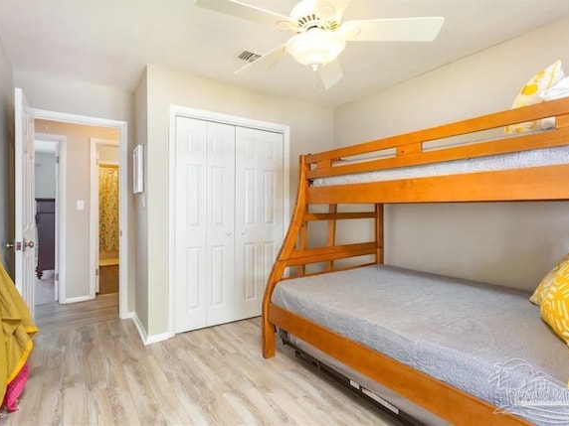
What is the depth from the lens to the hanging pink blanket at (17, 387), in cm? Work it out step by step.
Edge pixels: (26, 362), (9, 412)
Physical size across the line of sight ≈ 29.4 cm
Size in pixels = sqrt((26 - 9)^2 + (412 - 362)^2) = 53 px
Focal length ≈ 310 px
Depth = focal length * physical size / size in pixels = 310 * 29.4 / 53 = 172.0 cm
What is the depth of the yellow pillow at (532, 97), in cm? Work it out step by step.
Edge pixels: (560, 60), (504, 132)
Physical size across the line of sight ≈ 43.6 cm
Size in pixels = sqrt((560 - 504)^2 + (132 - 60)^2) = 91 px
Depth = focal length * physical size / size in pixels = 310 * 43.6 / 91 = 148.5 cm
